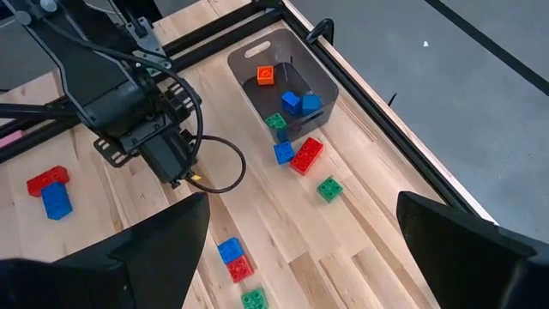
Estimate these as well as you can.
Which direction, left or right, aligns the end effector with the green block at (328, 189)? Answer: Right
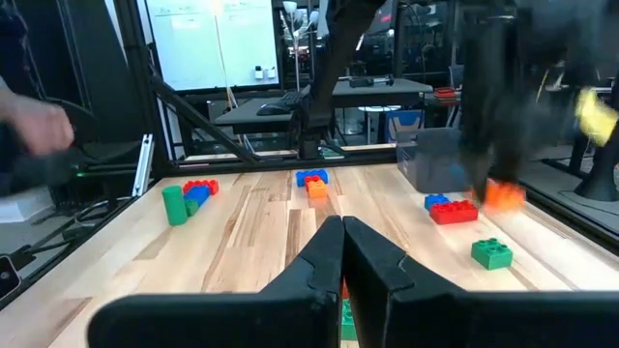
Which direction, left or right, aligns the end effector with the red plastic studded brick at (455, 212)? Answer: Right
